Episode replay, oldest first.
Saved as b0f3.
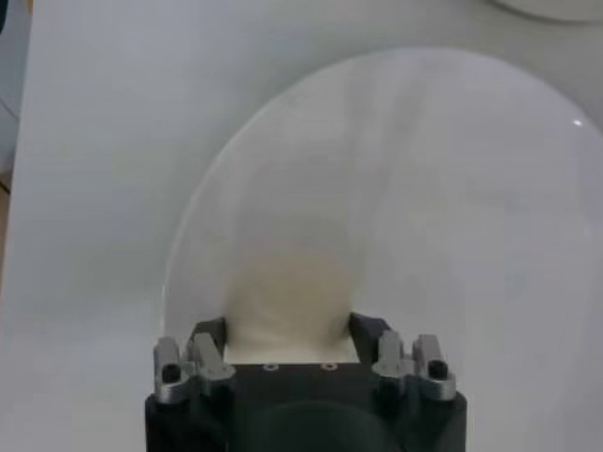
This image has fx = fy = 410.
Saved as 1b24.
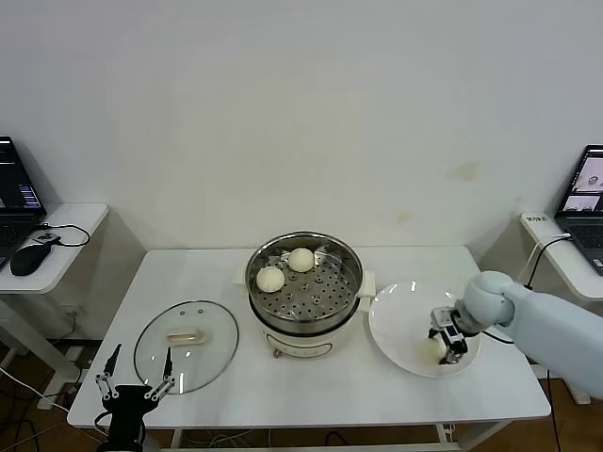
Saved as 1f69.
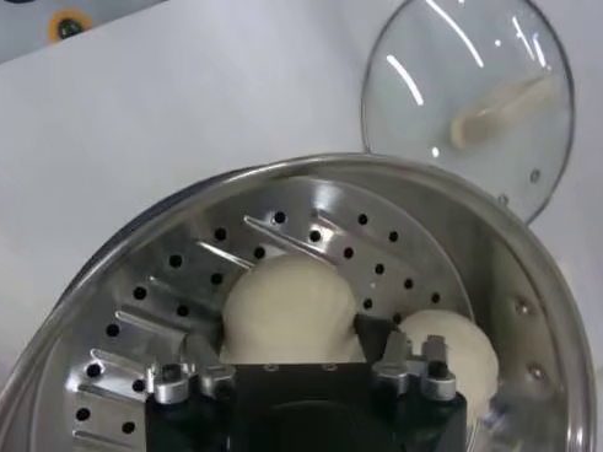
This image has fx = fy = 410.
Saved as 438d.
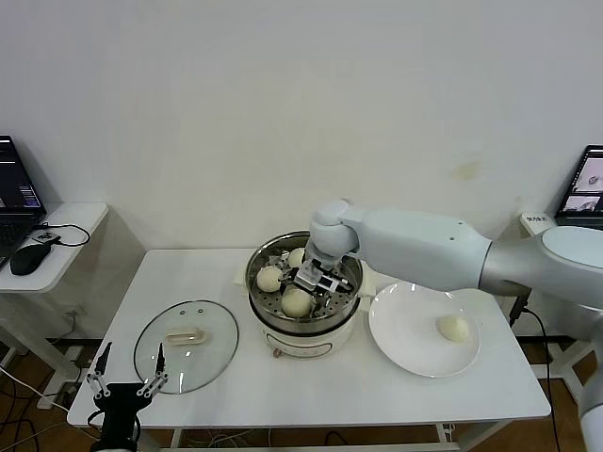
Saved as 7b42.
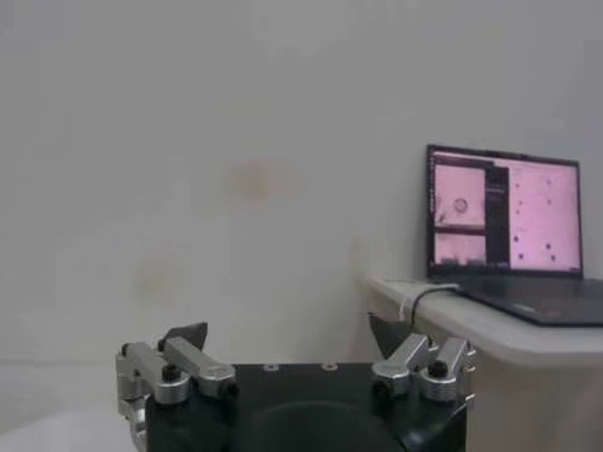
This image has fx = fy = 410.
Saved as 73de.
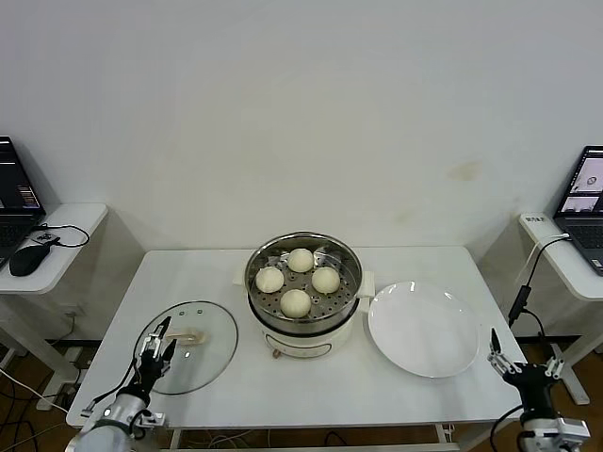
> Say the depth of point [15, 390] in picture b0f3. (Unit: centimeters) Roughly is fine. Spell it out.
twenty-one centimetres
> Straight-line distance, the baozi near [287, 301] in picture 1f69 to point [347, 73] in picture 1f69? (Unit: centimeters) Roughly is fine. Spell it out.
twenty-six centimetres
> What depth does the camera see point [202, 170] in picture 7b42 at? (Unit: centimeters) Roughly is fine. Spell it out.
sixty-nine centimetres
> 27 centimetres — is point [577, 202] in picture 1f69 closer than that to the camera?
no
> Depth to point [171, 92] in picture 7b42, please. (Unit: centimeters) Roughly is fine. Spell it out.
sixty-seven centimetres
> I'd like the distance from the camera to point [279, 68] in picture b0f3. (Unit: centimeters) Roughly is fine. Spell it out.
twenty-four centimetres
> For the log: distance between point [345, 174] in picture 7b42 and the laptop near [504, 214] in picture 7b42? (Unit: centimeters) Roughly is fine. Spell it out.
thirty-four centimetres
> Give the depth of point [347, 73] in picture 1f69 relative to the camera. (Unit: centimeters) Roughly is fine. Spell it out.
forty centimetres
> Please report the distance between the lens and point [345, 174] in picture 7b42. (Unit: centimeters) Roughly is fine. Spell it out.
seventy-seven centimetres
